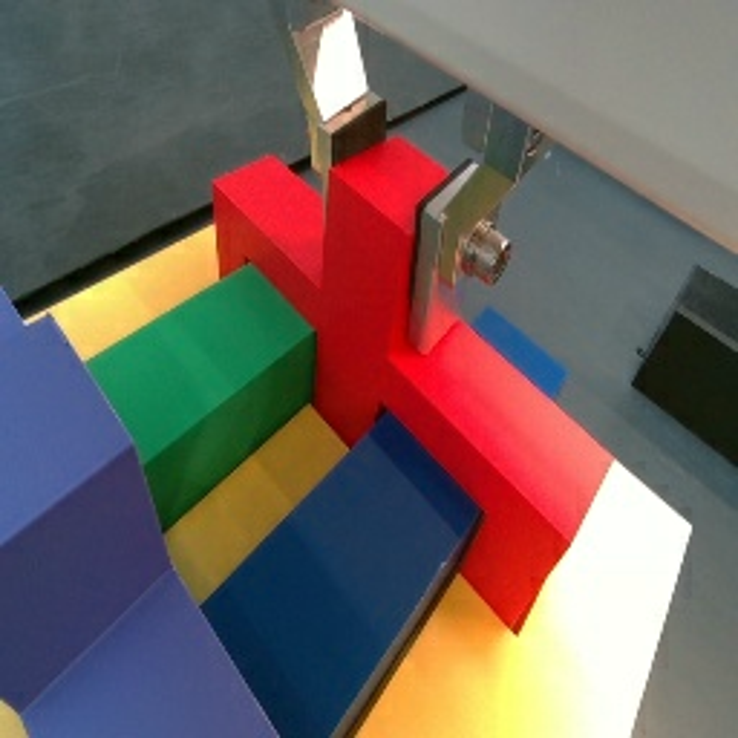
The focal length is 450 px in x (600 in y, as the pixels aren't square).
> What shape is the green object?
It is a rectangular block.
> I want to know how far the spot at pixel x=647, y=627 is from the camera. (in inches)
About 6in.
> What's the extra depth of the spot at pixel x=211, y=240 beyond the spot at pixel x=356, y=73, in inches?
About 4in.
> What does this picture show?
It shows a close-up of colourful blocky pieces on a yellow surface, with metal gripper parts near the red one.
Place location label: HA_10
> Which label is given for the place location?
The place location label is HA_10.
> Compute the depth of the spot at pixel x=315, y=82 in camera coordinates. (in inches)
About 5in.
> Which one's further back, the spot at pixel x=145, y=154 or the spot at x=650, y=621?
The spot at pixel x=145, y=154.
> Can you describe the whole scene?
Red, green, blue and purple-blue blocky pieces sit on a brightly lit yellow surface. Shiny metal gripper parts reach in beside the red piece from the top, below a pale grey curved part. The background is a grey surface, with a dark boxy object at the right.
